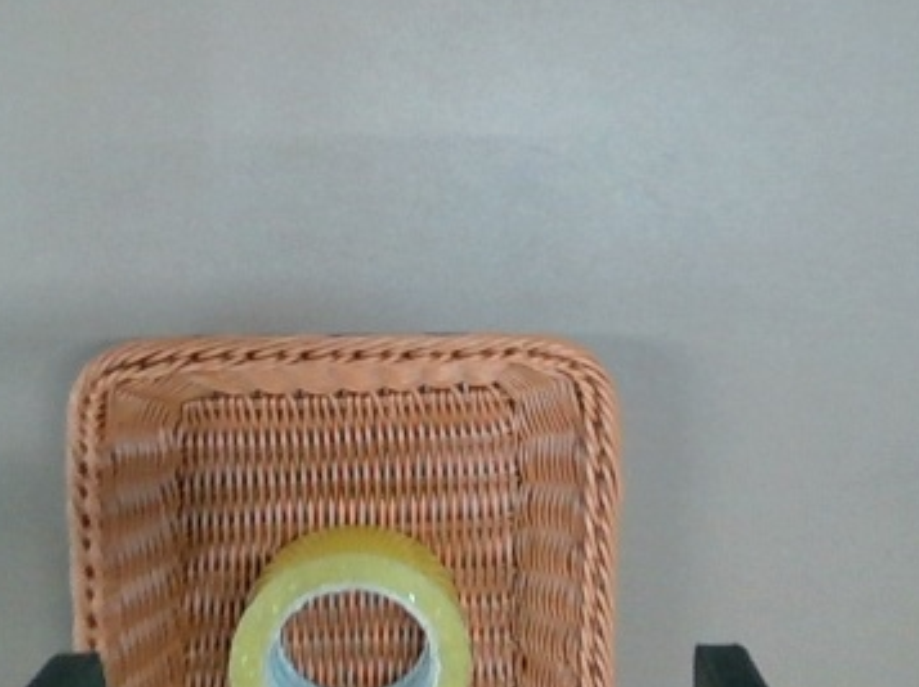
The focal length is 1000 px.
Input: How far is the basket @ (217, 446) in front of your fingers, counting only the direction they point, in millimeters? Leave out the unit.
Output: 326
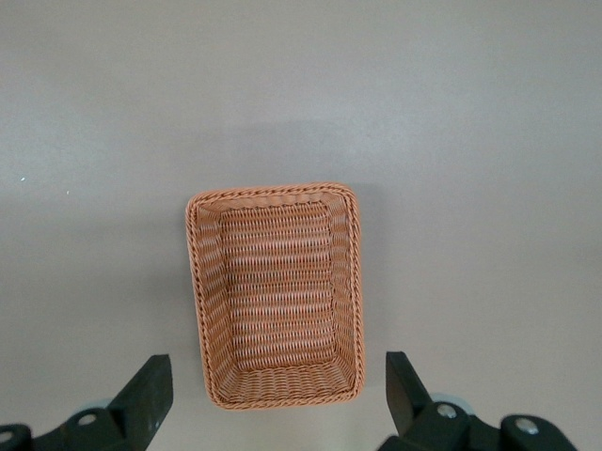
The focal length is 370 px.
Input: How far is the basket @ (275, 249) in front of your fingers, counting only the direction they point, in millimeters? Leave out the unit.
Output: 411
